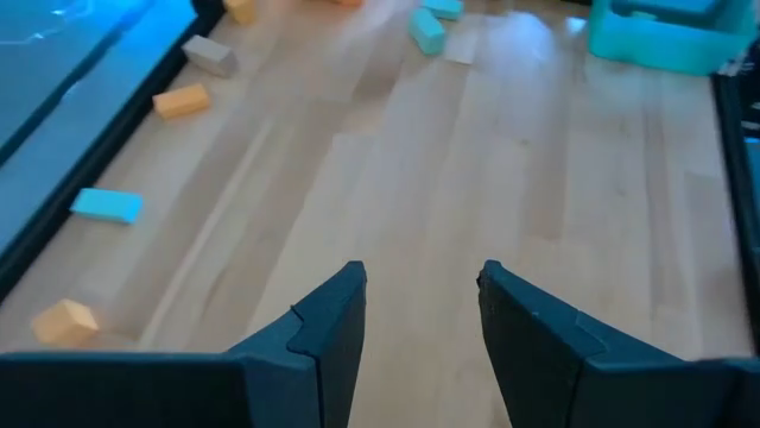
Out of the small orange wooden block seen at <64, 326> and the teal block seen at <112, 206>, which is closer in?
The small orange wooden block

I'm wondering how far the teal block seen at <112, 206> is from the small orange wooden block seen at <64, 326>.
13.4 centimetres

I'm curious how wide the teal block seen at <112, 206> is.
3.3 centimetres

Length of the teal block seen at <112, 206>?
6.8 centimetres

